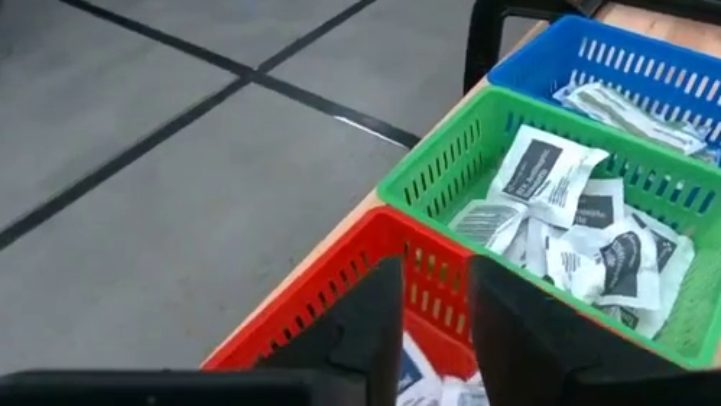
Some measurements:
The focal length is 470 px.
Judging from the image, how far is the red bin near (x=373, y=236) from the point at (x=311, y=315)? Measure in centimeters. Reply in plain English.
The segment joining the red bin near (x=373, y=236) and the point at (x=311, y=315) has a length of 4.5 cm.

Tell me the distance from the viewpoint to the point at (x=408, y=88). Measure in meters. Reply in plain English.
From the viewpoint of this photo, the point at (x=408, y=88) is 1.921 m away.

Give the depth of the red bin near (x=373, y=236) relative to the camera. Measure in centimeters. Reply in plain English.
Looking through the camera, the red bin near (x=373, y=236) is about 21.8 cm away.

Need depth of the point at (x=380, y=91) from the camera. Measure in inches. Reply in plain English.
The point at (x=380, y=91) is at a depth of 75.9 in.

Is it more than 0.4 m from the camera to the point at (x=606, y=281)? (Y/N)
N.

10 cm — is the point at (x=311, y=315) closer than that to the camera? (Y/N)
N.

